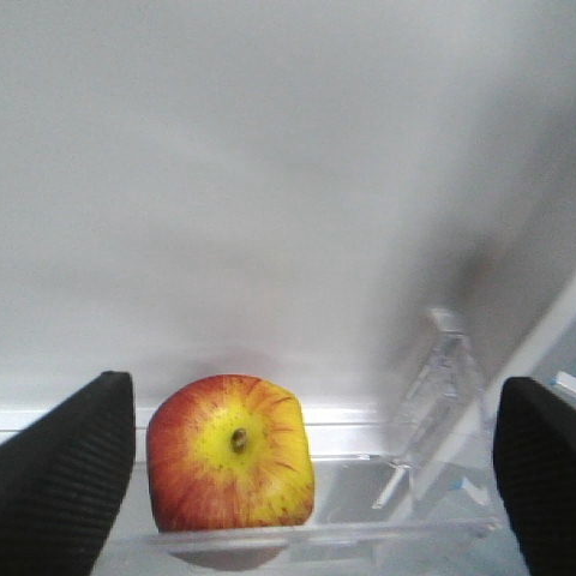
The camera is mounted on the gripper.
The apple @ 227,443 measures 6.0 centimeters across.
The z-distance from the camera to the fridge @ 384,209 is 22.2 centimeters.
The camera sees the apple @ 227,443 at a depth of 21.8 centimeters.
